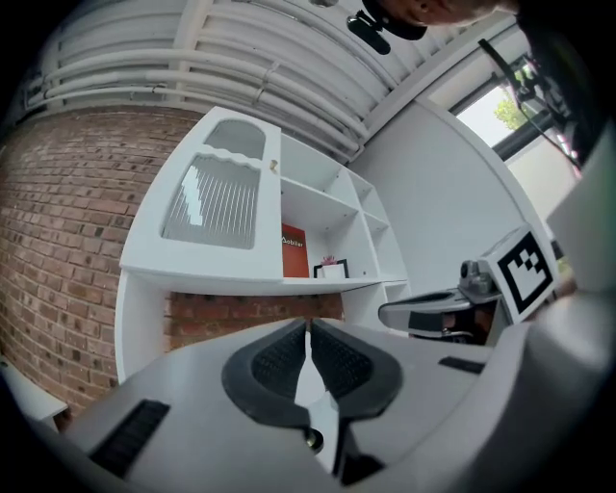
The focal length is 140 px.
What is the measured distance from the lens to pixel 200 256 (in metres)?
0.218

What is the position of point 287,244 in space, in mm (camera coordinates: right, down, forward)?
(-75, -8, 547)

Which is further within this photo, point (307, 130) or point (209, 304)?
point (307, 130)

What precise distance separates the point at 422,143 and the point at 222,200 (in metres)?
1.514

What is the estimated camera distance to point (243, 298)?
513 millimetres

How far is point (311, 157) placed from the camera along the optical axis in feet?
2.237

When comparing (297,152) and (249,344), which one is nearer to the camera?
(249,344)

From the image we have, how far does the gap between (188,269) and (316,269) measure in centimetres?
52.4

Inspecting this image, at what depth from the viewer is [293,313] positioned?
0.595 meters

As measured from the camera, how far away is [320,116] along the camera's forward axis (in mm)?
1148

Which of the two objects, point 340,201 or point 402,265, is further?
point 402,265

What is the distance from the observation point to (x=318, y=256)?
712 mm

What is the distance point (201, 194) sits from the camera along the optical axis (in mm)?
265

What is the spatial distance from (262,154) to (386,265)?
0.801m

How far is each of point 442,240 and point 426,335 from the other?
1028mm

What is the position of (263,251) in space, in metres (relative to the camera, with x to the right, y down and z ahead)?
(-0.088, 0.011, 0.286)

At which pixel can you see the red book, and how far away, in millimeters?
[293,252], 552 millimeters

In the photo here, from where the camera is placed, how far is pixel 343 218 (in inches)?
26.63
